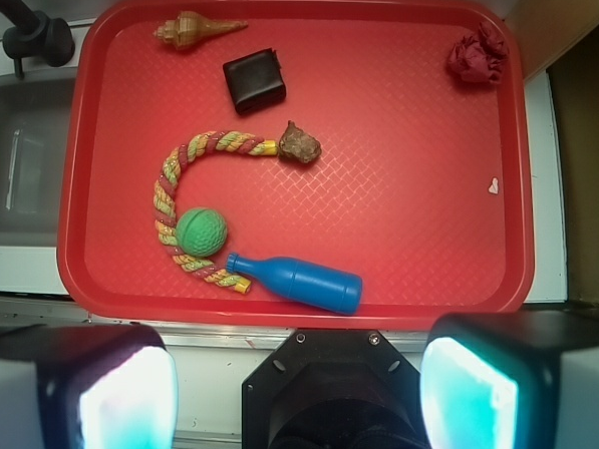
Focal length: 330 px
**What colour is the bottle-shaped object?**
Blue

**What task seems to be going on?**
Picking objects from a tray

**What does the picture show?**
A gripper's view looking down at a tray holding a ball, a bottle-shaped object, a twisted rope, a dark block, a spiral shell, a crumpled item and a small brown lump.

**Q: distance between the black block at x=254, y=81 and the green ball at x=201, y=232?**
14.0 centimetres

